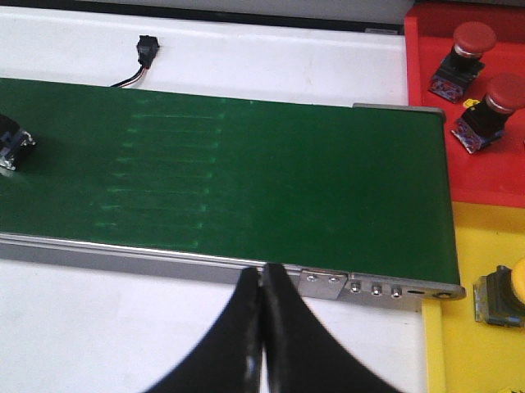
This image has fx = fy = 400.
You point straight at the yellow tray at 474,356 after moving 165 mm right and 167 mm down.
The fingertips would draw even with the yellow tray at 474,356 after a forward move of 157 mm.
Aligning the fingers with the red button at 474,37, as seen in the wrist camera, takes a vertical move of 69 mm up.
Seen from the wrist camera, the red button at 474,37 is offset from the fingertips by 194 mm right.
Considering the smooth yellow plastic button at 518,272 and the red tray at 487,176, the one nearest the gripper tips turns out to be the smooth yellow plastic button.
